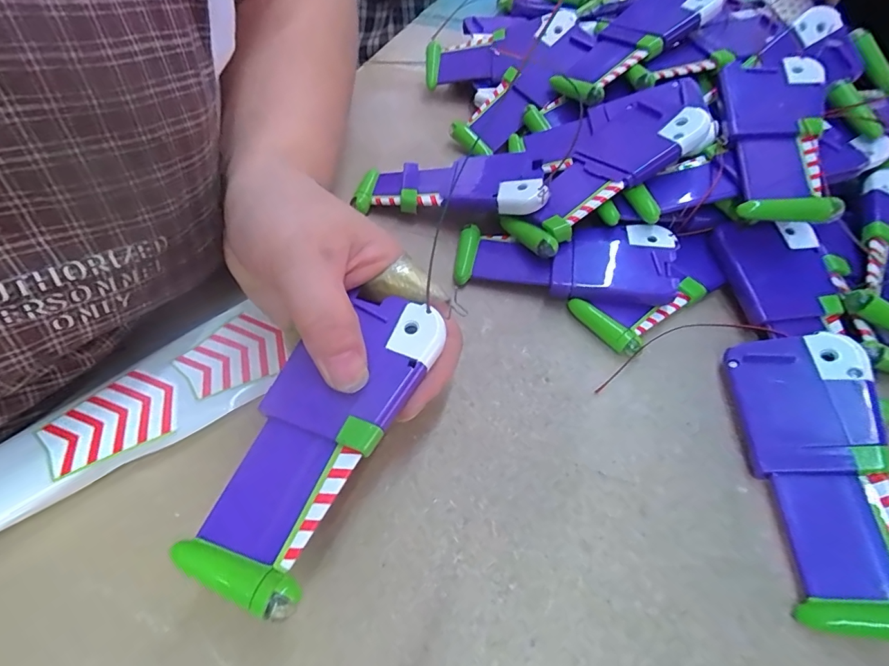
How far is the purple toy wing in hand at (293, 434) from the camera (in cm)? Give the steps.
Endpoints: (405, 298), (222, 595)
Physical size ~ 12.7 cm
Apparent size = sqrt((405 - 222)**2 + (595 - 298)**2) = 349 px
Focal length ~ 440 px
Distance = focal length * physical size / apparent size = 440 * 12.7 / 349 = 16.0 cm
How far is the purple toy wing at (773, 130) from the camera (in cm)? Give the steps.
Endpoints: (785, 58), (808, 222)
Physical size ~ 9.1 cm
Apparent size = sqrt((808 - 785)**2 + (222 - 58)**2) = 166 px
Distance = focal length * physical size / apparent size = 440 * 9.1 / 166 = 24.1 cm
